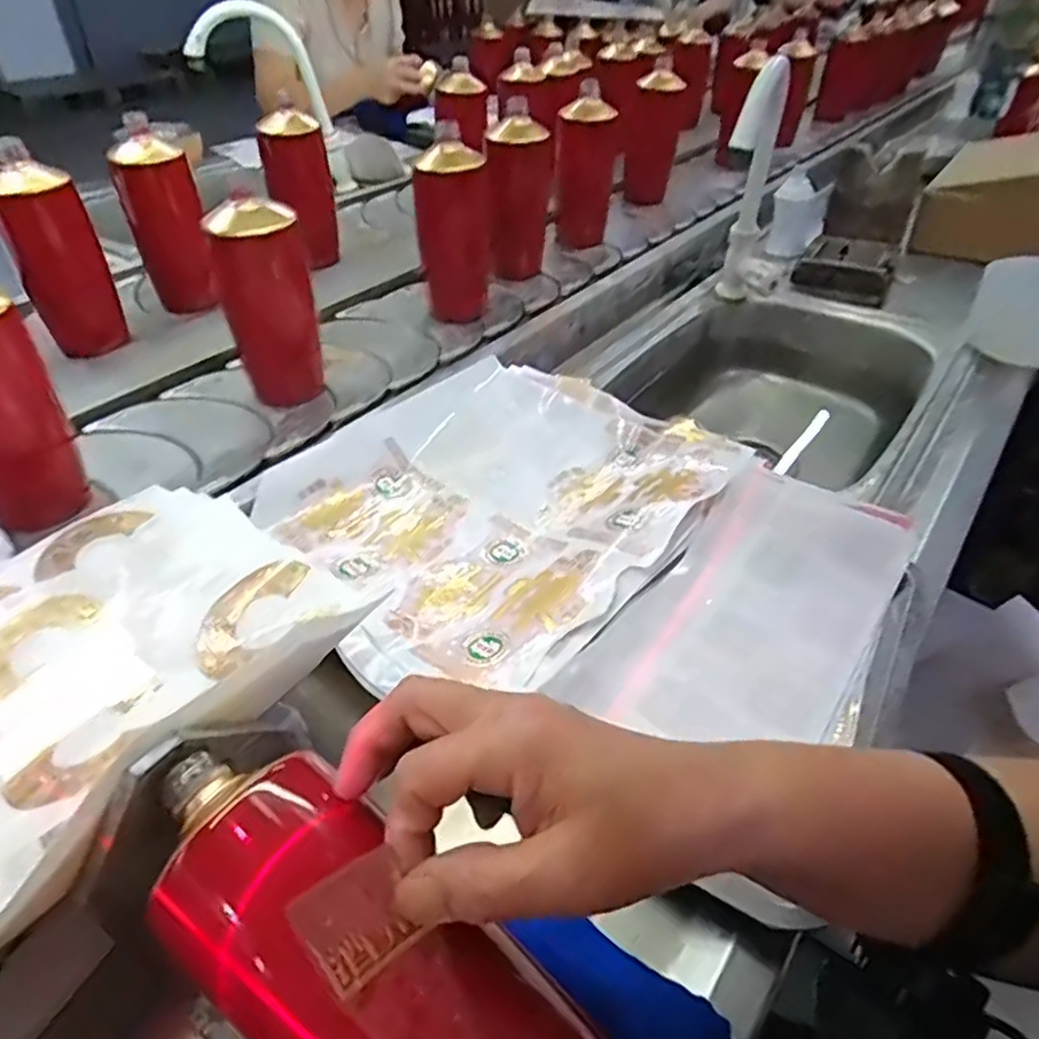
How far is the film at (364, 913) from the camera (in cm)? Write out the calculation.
Endpoints: (293, 932), (397, 861)
Physical size ≈ 4.1 cm
Size in pixels = √((397 − 293)² + (932 − 861)²) = 126 px
Focal length ≈ 700 px
Distance from the camera = focal length × physical size / size in pixels = 700 × 4.1 / 126 = 22.8 cm
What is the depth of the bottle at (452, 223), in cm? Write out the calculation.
Endpoints: (448, 122), (458, 324)
Physical size ≈ 23.5 cm
Size in pixels = √((458 − 448)² + (324 − 122)²) = 202 px
Distance from the camera = focal length × physical size / size in pixels = 700 × 23.5 / 202 = 81.4 cm
